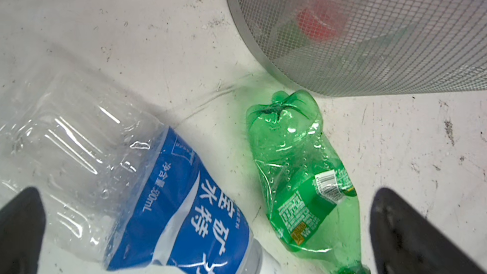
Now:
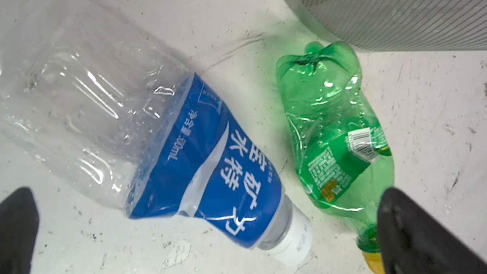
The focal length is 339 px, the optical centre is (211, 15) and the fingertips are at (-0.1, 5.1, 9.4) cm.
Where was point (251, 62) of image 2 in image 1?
[223, 113]
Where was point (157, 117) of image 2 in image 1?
[133, 170]
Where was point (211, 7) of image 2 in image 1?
[185, 63]
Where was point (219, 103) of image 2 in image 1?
[192, 154]
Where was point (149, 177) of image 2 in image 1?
[125, 229]
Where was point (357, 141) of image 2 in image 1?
[324, 184]
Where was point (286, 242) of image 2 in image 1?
out of view
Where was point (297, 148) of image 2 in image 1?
[267, 193]
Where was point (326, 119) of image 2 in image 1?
[293, 164]
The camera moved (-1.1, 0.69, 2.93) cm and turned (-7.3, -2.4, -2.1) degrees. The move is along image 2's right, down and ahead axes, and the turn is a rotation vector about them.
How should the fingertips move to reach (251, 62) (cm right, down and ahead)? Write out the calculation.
Match in image 1: (223, 113)
Lens distortion: small
Without the rotation = (223, 113) rotated by (7.3, 2.4, 2.1) degrees = (234, 68)
Shift in x = 234 - 251 = -17 px
Pixels from centre = 234 - 211 = 23 px
Depth = (focal length × move right - pixels from centre × move ahead) / shift = (339 × (-1.1) - 23 × 2.93) / (-17) = (-372.9 - 67.39) / (-17) = -440.29 / (-17) = 25.9 cm
Right of the camera ≈ 3.1 cm
Down from the camera ≈ 3.4 cm
Offset = (right, down, depth) - fingertips = (3.1, 3.4, 25.9) - (-0.1, 5.1, 9.4) = (3.2, -1.7, 16.5) cm
Between the fingers? no
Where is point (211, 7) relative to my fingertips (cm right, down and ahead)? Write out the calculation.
Match in image 1: (185, 63)
Lens distortion: small, but non-square pixels can throw off triangulation
Depth by eye ≈ 25.6 cm
Right of the camera = (x - centre x) × depth / focal length = (211 - 211) × 25.6 / 339 = 0.0 cm
Down from the camera = (y - centre y) × depth / focal length = (7 - 15) × 25.6 / 339 = -0.6 cm
Offset = (right, down, depth) - fingertips = (0.0, -0.6, 25.6) - (-0.1, 5.1, 9.4) = (0.1, -5.7, 16.2) cm
Between the fingers? no
